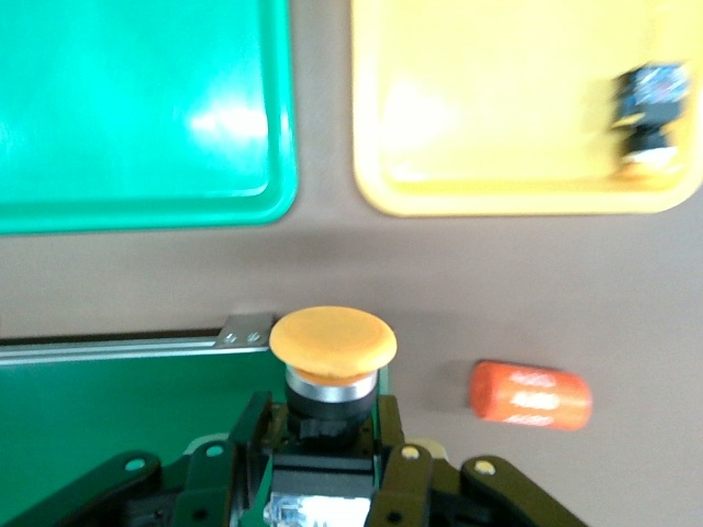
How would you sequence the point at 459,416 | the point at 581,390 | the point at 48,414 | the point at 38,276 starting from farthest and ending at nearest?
the point at 459,416
the point at 581,390
the point at 38,276
the point at 48,414

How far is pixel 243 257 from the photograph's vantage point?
0.327m

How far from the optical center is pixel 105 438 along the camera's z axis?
0.272 meters

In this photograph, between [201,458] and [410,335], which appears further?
[410,335]

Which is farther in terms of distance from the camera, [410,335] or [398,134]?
[410,335]

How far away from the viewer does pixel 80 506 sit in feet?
0.310

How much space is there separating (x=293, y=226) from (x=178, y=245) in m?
0.088

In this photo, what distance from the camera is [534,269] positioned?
1.149ft

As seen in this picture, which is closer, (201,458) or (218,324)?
(201,458)

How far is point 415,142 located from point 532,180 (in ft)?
0.320

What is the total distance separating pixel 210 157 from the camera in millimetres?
309

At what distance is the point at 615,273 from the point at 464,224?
0.465ft

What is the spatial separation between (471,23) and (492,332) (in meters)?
0.240

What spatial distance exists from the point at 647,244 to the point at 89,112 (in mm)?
446

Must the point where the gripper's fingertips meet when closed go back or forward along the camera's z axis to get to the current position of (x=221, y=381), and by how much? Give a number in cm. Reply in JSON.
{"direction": "forward", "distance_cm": 10.8}

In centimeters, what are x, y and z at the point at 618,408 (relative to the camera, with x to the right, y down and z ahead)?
(24.2, 13.1, 38.5)

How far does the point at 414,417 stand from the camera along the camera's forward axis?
369 mm

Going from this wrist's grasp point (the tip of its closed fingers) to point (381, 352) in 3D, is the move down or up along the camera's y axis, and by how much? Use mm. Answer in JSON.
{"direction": "up", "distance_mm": 33}

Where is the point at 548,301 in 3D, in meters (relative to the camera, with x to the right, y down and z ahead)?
(0.164, 0.030, 0.357)

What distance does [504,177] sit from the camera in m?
0.331

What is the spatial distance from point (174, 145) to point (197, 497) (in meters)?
0.271

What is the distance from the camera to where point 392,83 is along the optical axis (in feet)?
1.016

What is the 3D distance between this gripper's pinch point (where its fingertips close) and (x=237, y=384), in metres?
0.129

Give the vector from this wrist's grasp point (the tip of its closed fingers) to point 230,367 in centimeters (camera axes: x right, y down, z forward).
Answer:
(-6.8, 0.5, 10.7)

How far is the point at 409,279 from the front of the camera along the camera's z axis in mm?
342

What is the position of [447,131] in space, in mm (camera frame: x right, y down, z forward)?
(70, -102, 320)

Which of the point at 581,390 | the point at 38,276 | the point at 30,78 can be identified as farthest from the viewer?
the point at 581,390
